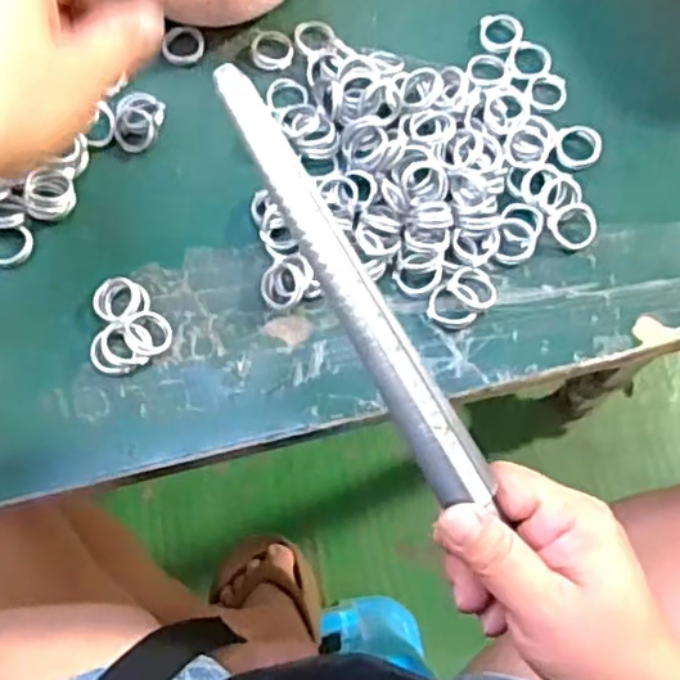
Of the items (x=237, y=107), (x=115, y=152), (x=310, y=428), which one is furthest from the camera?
(x=115, y=152)

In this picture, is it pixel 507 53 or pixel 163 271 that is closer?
pixel 163 271

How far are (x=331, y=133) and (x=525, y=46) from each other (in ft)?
0.385

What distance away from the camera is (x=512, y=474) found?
1.040 ft

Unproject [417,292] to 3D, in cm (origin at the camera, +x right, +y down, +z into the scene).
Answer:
(3.5, -2.2, 37.3)

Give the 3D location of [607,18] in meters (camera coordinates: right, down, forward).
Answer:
(0.145, -0.174, 0.448)

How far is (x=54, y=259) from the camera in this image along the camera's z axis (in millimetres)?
377

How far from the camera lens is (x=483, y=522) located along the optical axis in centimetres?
30.2

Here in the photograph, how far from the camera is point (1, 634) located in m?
0.433

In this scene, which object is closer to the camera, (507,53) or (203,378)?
(203,378)

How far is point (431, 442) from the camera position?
300 millimetres

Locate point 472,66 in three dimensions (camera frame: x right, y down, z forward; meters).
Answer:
(0.068, -0.141, 0.422)

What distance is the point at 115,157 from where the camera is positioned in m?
0.397

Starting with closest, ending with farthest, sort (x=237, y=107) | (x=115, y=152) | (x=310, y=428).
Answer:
(x=237, y=107)
(x=310, y=428)
(x=115, y=152)

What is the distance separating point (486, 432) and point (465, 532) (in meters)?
0.827

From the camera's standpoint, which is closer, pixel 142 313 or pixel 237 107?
pixel 237 107

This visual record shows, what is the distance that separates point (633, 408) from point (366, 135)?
0.845 metres

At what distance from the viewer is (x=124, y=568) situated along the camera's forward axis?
54.1 cm

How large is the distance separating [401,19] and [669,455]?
839 mm

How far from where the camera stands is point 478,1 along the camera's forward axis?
0.450 meters

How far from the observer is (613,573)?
29.3 centimetres

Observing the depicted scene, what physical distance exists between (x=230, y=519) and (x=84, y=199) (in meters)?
0.726

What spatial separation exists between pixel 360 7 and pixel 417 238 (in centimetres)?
15.1
